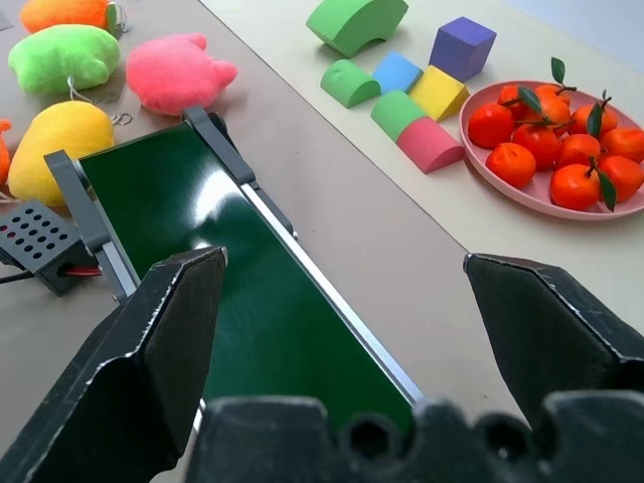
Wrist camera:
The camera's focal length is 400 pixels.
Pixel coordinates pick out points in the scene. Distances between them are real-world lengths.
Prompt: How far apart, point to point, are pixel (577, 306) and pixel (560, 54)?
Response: roughly 58.3 cm

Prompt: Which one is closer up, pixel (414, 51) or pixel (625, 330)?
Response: I'd say pixel (625, 330).

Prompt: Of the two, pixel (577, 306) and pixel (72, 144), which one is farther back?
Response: Pixel (72, 144) is further.

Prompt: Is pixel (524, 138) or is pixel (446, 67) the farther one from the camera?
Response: Pixel (446, 67) is more distant.

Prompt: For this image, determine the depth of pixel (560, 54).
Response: The depth is 51.4 cm.

